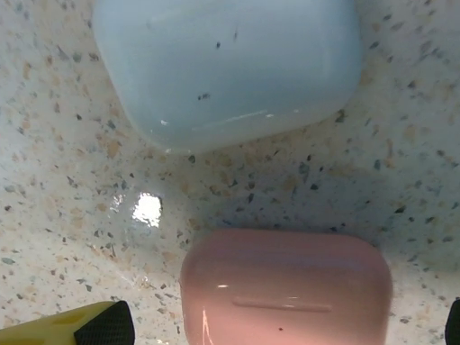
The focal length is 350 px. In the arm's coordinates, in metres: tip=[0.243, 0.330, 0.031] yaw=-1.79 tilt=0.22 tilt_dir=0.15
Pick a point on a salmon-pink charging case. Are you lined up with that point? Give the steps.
Salmon-pink charging case: pixel (291, 305)
Where the gripper would land: (288, 313)
Offset right in the picture: about 0.001 m
Offset up in the picture: about 0.002 m
Picture right, in the arm's axes = (cos(yaw), sin(yaw)) = (cos(-1.79), sin(-1.79)) = (-0.217, -0.976)
Picture up, in the arm's axes = (-sin(yaw), cos(yaw)) = (0.976, -0.217)
Move = offset right * picture right + offset up * picture up = 0.001 * (-0.217, -0.976) + 0.002 * (0.976, -0.217) = (0.002, -0.001) m
Goal = tip + move = (0.243, 0.330) + (0.002, -0.001) = (0.245, 0.329) m
Distance to move = sqrt(0.002^2 + (-0.001)^2) = 0.002 m
Lined up (within 0.02 m)? 0.002 < 0.02, so yes
